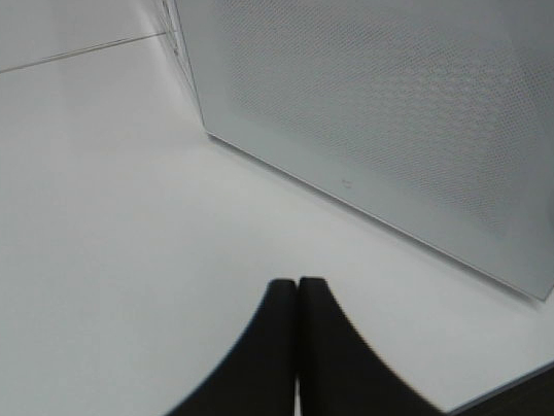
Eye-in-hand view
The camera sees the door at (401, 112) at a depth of 13 inches.
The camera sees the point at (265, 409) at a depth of 3 inches.
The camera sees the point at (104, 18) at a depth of 27 inches.
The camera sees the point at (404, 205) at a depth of 15 inches.
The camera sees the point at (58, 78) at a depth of 24 inches.
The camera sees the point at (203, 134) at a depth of 21 inches.
